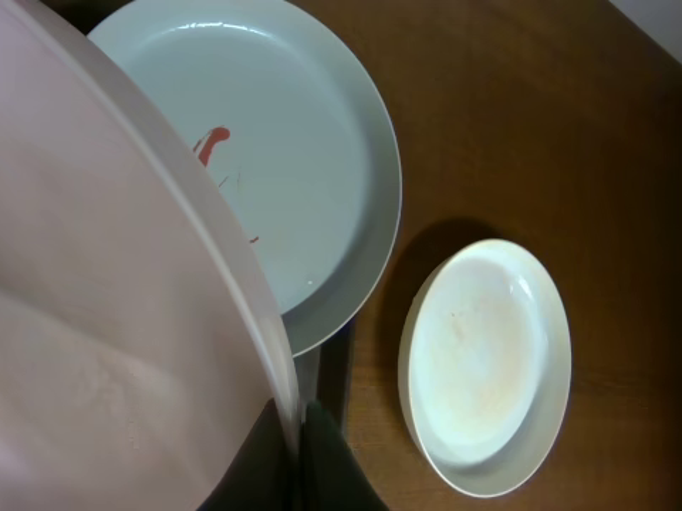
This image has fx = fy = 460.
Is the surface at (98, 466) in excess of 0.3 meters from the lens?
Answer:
no
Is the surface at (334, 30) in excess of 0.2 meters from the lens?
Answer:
yes
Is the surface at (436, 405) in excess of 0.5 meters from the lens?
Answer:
no
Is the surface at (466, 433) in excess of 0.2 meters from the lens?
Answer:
yes
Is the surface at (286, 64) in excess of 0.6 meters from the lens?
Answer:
no
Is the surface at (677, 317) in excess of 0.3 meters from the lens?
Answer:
yes
